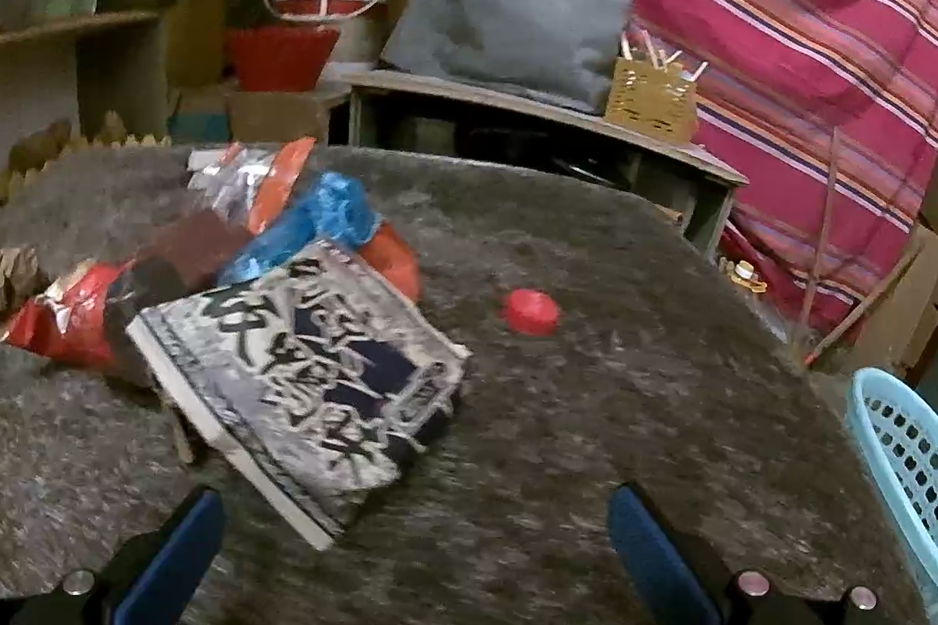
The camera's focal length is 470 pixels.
Would the black-and-white printed packet at (307, 382) need a longer hook than the red bottle cap at (532, 310) to pull it in to the camera?
No.
Pushing the red bottle cap at (532, 310) away from the black-and-white printed packet at (307, 382): right or left, camera view?
Right.
If a finger tracing straight across the picture must touch the red bottle cap at (532, 310) before the black-and-white printed packet at (307, 382), does it start from the right or left?
Right.
